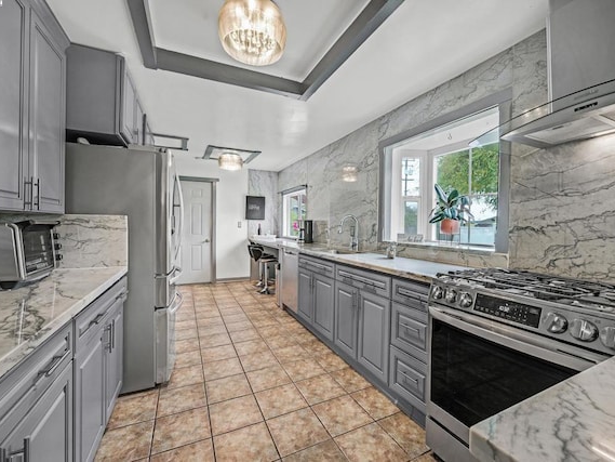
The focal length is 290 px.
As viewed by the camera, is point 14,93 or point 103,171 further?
point 103,171

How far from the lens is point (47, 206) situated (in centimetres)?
169

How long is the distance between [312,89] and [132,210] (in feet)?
5.59

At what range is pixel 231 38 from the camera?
1.50 meters

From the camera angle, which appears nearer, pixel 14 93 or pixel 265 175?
pixel 14 93

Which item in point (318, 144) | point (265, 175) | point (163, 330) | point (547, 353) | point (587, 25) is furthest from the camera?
point (265, 175)

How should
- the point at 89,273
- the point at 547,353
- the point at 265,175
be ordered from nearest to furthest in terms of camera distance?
1. the point at 547,353
2. the point at 89,273
3. the point at 265,175

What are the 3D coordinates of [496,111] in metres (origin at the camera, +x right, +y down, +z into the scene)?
(1.35, -0.85, 2.02)

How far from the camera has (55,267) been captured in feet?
6.25

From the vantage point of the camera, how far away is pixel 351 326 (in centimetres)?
239

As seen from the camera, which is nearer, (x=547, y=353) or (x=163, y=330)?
(x=547, y=353)

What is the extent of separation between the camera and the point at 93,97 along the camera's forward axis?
80.1 inches

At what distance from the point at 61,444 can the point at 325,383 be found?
161 centimetres

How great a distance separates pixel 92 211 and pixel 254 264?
411cm

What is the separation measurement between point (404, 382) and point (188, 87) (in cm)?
286

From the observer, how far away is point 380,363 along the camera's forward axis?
205 centimetres

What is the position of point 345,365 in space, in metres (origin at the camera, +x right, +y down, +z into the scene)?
(0.33, 1.17, 2.50)

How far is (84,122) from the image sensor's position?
2.01 metres

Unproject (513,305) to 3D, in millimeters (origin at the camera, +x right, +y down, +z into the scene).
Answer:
(848, 306, 1159)

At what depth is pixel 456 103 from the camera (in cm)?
223

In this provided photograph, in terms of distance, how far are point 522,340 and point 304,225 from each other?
3657mm

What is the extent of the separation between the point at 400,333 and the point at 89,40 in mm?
2801

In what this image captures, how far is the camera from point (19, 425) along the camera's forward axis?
0.79 m
